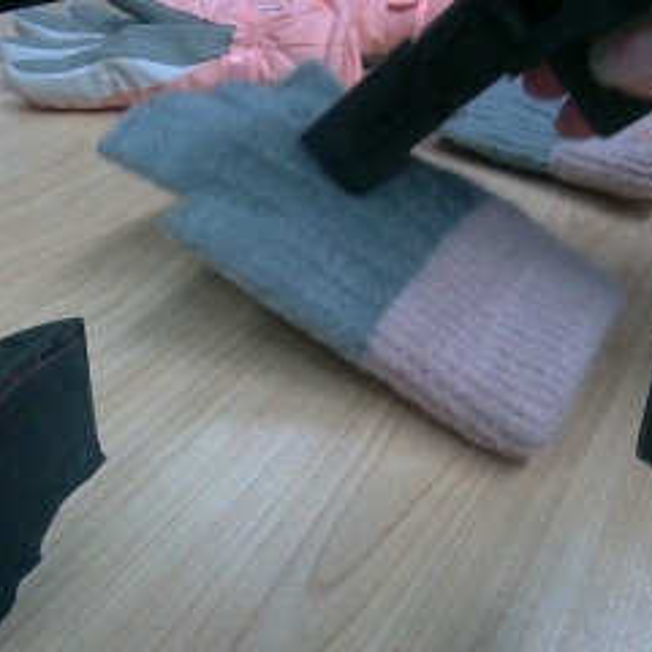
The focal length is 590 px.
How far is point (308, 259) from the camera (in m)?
0.168
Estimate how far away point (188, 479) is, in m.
0.147
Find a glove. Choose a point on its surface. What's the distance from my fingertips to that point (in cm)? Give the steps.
Where the fingertips would meet: pixel (362, 365), depth ~ 11.4 cm
Glove: pixel (411, 270), depth ~ 16.9 cm
Forward = object depth - fingertip depth = 16.9 - 11.4 = 5.5 cm
Right of the fingertips ~ 1.9 cm
Down from the fingertips ~ -2.4 cm
Straight-line distance = sqrt(forward**2 + right**2 + down**2) = sqrt(5.5**2 + 1.9**2 + (-2.4)**2) = 6.3 cm
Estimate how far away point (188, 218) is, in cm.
17.0
